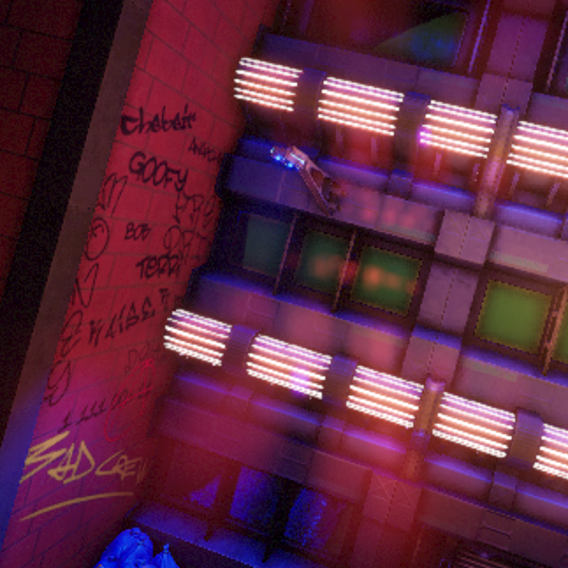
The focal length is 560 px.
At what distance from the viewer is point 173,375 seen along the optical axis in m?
11.4

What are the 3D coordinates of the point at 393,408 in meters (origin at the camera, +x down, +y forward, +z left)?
(2.04, 9.31, -1.86)

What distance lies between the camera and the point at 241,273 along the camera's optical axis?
36.7 feet

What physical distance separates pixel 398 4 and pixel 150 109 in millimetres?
5436

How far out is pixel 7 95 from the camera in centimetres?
737

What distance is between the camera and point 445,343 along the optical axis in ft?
31.1

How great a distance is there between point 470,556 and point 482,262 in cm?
531

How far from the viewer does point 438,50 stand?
1003cm

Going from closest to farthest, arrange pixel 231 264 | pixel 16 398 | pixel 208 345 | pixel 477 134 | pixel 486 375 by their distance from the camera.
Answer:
pixel 16 398 < pixel 477 134 < pixel 486 375 < pixel 208 345 < pixel 231 264

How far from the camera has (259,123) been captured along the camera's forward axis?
428 inches

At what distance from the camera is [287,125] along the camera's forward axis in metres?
10.5

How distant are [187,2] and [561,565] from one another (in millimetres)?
10556

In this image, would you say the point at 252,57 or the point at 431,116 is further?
the point at 252,57

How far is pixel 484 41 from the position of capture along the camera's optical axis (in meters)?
9.60

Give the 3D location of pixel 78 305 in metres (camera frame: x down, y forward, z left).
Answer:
(0.24, 8.01, 2.63)

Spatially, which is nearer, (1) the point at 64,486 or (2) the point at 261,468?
(1) the point at 64,486

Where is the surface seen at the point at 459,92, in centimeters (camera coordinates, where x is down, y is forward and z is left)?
(-337, 928, -310)

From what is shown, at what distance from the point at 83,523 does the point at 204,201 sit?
5.60 metres

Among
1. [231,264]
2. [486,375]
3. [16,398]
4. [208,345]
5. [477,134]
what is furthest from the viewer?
[231,264]

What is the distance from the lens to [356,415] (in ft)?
34.5

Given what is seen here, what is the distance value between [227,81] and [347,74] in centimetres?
212

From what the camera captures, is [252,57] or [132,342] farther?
[252,57]

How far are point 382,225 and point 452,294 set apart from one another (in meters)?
1.78
